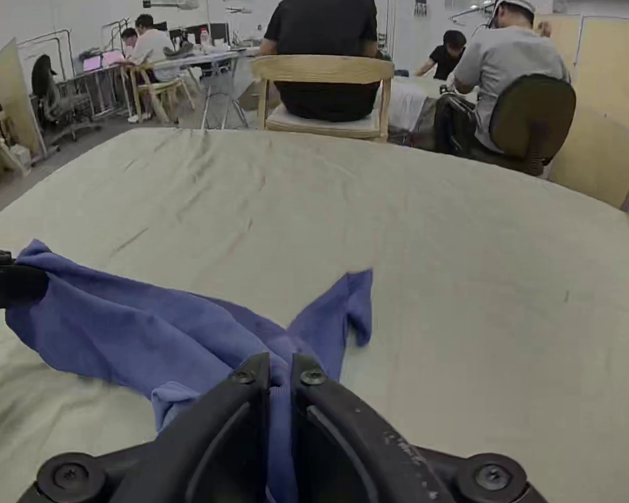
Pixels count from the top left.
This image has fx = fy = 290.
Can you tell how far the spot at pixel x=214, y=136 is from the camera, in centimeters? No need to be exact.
79 cm
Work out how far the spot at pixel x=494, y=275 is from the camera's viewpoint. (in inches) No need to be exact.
16 in
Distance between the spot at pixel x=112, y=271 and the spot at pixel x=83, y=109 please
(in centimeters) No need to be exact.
380 cm
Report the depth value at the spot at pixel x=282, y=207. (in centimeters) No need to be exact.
51 cm
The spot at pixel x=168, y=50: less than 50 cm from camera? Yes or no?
no
